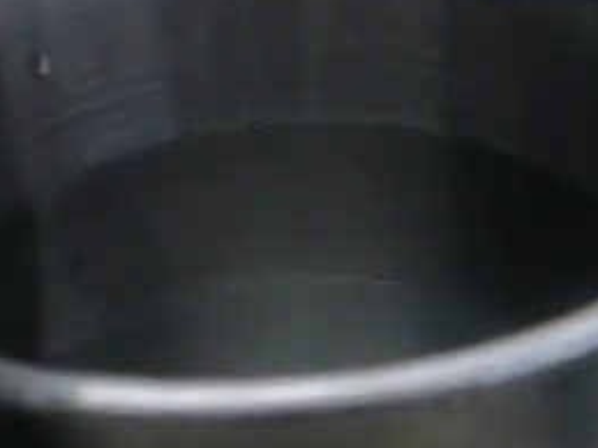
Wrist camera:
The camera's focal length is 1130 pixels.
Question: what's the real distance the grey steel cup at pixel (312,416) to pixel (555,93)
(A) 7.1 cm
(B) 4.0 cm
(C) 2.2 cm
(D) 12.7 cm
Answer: (A)

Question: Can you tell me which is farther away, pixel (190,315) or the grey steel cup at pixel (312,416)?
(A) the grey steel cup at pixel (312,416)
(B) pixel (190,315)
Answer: (B)

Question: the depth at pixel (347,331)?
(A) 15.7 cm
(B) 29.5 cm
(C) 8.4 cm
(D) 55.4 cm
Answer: (A)

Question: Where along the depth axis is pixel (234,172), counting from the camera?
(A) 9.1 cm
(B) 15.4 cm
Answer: (B)

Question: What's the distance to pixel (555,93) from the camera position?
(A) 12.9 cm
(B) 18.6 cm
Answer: (A)

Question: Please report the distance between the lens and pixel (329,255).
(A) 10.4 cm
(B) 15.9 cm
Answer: (B)

